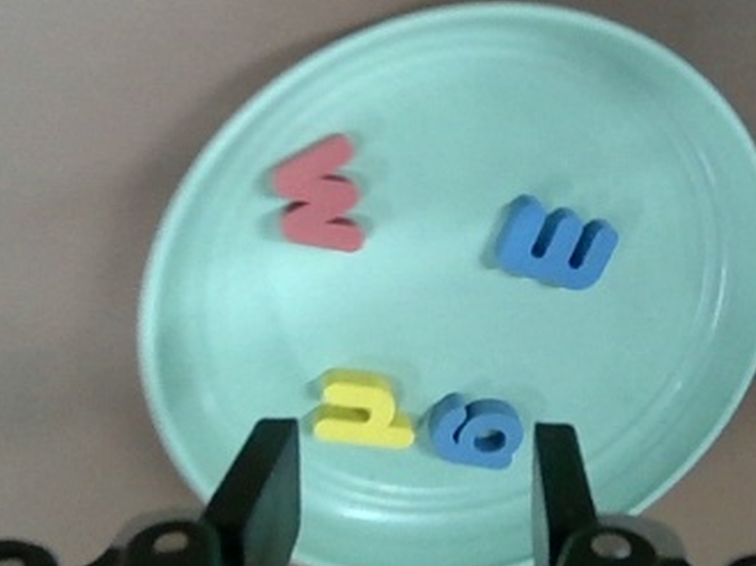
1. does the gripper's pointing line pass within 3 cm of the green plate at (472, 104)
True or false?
false
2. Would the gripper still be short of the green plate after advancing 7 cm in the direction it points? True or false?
true
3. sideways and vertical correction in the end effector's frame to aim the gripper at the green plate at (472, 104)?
1.0 cm right; 6.9 cm up
